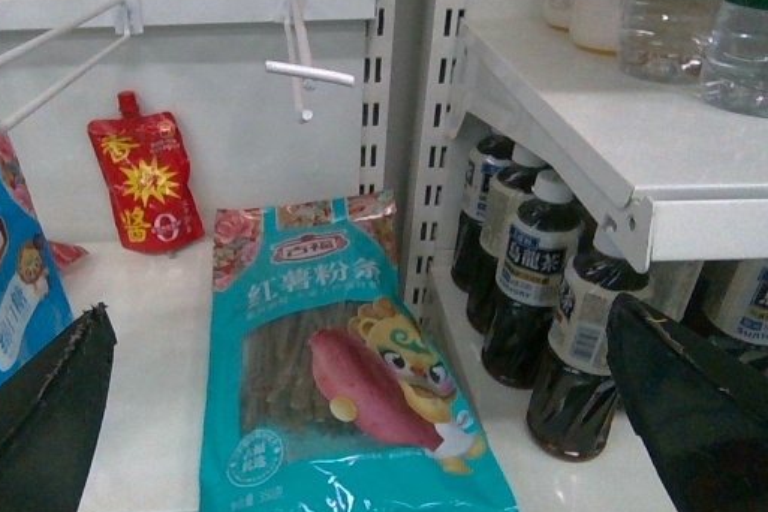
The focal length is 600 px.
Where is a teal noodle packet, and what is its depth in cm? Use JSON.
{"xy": [343, 379], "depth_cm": 44.1}
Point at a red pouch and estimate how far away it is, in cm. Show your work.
Pixel: (147, 184)
Endpoints: (122, 91), (170, 252)
Apparent size = sqrt((170 - 122)^2 + (252 - 91)^2) = 168 px
Physical size: about 18.0 cm
Distance from the camera = focal length * physical size / apparent size = 600 * 18.0 / 168 = 64.3 cm
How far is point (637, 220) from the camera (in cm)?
28.4
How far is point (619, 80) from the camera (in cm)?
42.2
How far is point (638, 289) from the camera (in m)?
0.415
